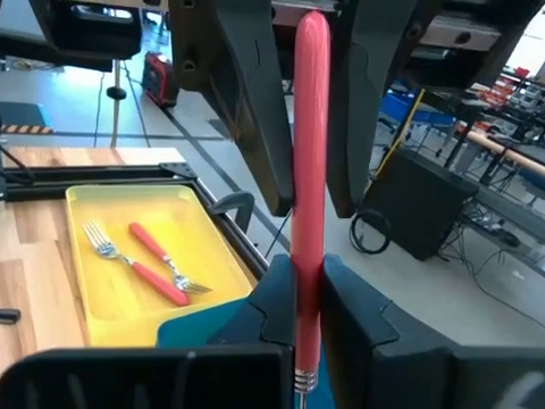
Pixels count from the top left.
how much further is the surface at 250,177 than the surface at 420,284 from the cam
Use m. The surface at 250,177 is farther by 0.58 metres.
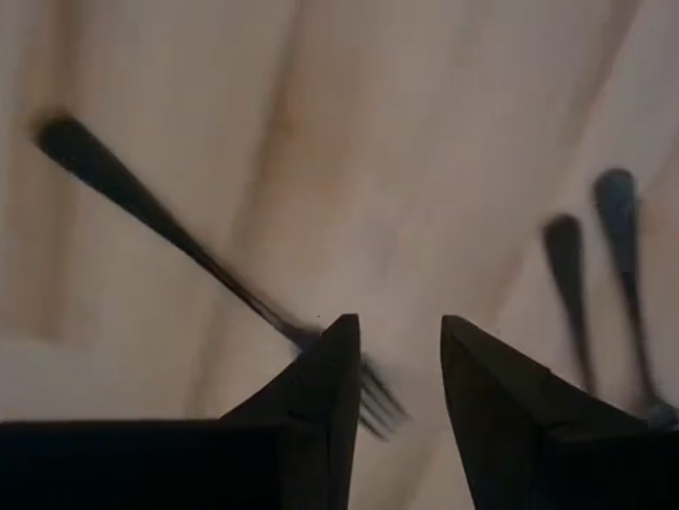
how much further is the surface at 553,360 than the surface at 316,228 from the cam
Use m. The surface at 553,360 is farther by 0.04 metres.
